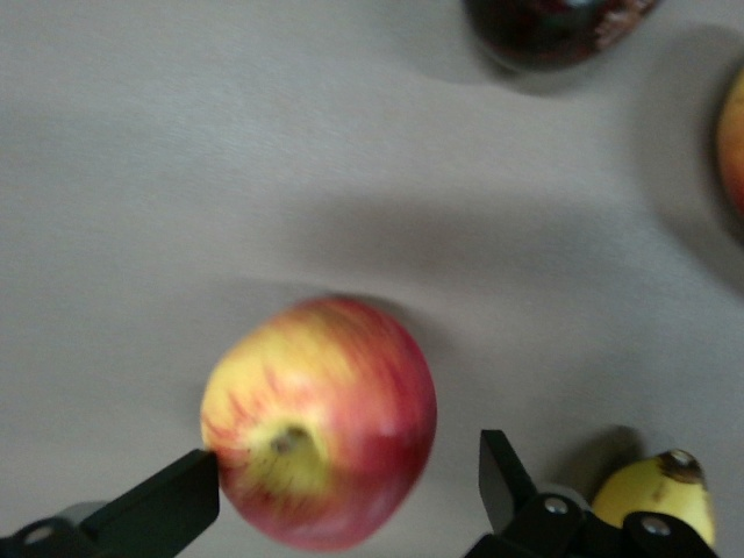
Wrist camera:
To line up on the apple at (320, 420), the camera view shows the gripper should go up.
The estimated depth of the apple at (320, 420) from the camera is 12.9cm.
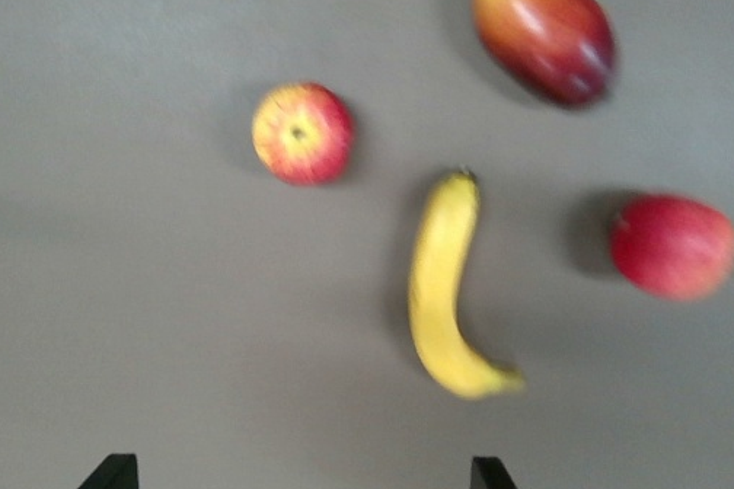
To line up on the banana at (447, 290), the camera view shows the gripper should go up.
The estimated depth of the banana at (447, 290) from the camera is 43.7cm.
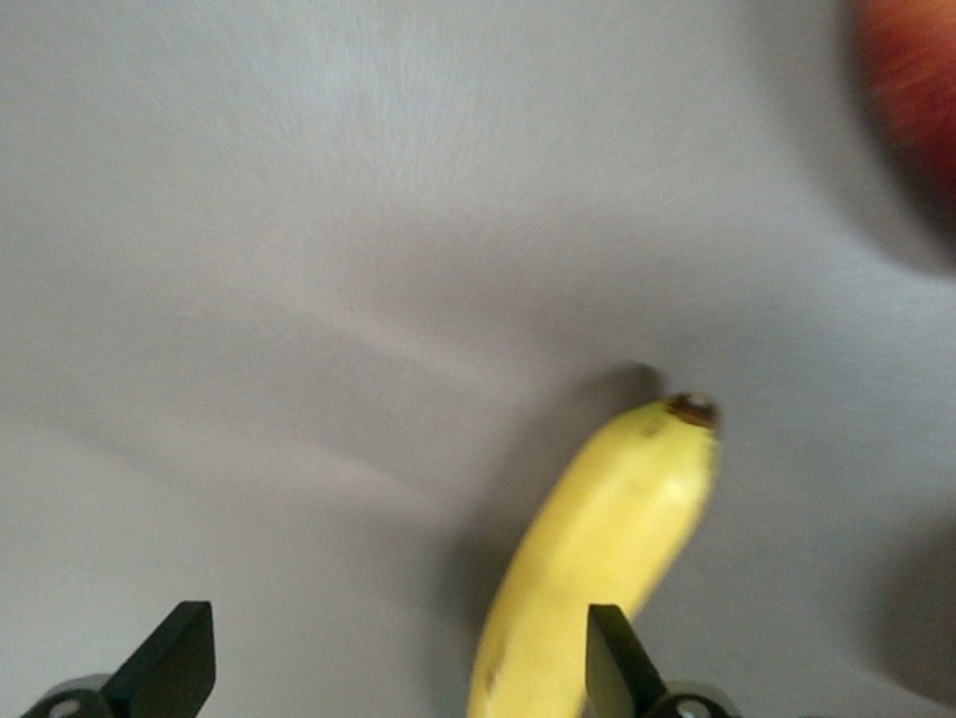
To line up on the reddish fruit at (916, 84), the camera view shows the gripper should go up.
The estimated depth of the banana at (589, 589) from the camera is 18.4cm.
